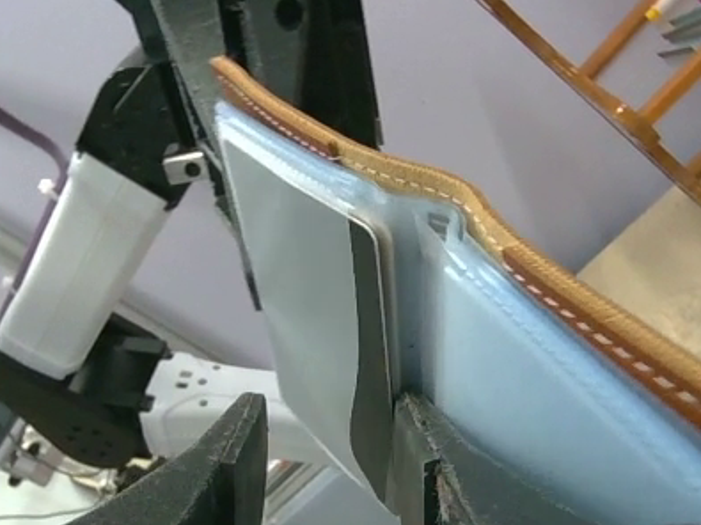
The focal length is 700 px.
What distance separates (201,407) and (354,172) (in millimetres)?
373

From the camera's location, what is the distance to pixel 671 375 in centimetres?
8.9

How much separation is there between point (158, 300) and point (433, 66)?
1.277ft

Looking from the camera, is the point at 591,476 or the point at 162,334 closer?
the point at 591,476

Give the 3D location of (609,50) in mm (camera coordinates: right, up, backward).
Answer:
(200, 163, -561)

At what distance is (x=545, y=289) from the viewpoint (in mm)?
102

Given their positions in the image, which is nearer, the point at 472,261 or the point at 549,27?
the point at 472,261

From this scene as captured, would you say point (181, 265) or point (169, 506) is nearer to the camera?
point (169, 506)

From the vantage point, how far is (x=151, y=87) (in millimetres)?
310

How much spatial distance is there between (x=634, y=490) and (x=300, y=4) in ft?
0.553

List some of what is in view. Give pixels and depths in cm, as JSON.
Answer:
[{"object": "dark card", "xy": [304, 305], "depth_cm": 15.6}]

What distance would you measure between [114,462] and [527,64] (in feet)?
1.611

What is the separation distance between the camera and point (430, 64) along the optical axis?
2.150 ft

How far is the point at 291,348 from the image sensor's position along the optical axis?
0.171 metres

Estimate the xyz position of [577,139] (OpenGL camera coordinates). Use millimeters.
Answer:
(218, 117, -689)

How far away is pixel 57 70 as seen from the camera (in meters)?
0.652

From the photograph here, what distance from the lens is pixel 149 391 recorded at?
0.475 metres

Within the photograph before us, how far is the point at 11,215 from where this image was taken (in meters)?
0.725
